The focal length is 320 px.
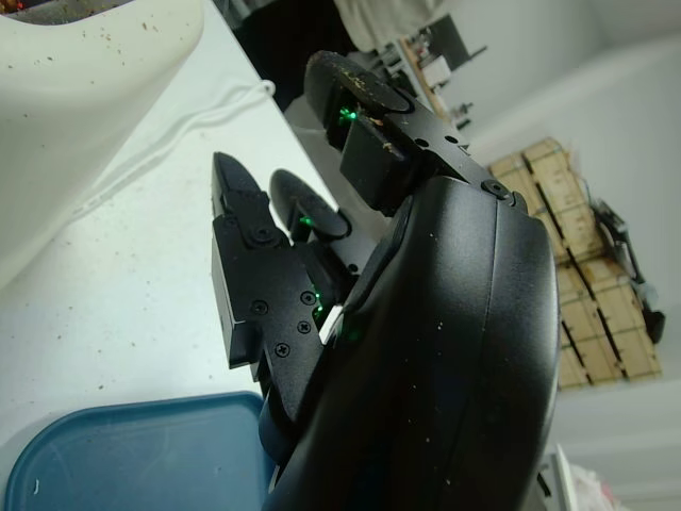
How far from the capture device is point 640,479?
2.527 meters

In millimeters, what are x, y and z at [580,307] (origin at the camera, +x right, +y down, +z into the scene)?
(2072, 472, 2618)

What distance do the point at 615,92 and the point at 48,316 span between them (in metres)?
3.621

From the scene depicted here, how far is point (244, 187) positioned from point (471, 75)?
3588 millimetres

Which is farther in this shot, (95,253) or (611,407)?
(611,407)

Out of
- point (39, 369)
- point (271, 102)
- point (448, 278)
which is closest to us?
point (448, 278)

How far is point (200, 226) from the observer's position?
0.948 ft

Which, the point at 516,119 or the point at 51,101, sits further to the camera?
the point at 516,119

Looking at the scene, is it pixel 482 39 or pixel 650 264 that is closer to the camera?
pixel 650 264

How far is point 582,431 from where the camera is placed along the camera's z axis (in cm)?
268.7

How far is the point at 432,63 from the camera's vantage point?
3.078 metres

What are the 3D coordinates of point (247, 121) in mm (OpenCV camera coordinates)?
(-106, -166, 415)

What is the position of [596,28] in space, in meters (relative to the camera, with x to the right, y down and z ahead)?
(2.243, -1.862, 2.594)

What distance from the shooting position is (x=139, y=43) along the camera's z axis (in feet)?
0.299

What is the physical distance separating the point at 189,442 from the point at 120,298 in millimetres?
105

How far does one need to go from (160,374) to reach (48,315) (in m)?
0.074

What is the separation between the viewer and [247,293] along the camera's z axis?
7.6cm

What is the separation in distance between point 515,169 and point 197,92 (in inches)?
114.38

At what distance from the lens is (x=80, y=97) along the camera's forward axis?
0.242ft

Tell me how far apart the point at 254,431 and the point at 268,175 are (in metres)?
0.285

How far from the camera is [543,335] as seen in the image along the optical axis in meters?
0.058

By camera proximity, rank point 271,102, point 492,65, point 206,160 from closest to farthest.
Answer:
point 206,160 < point 271,102 < point 492,65

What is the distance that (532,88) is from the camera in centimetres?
282.3
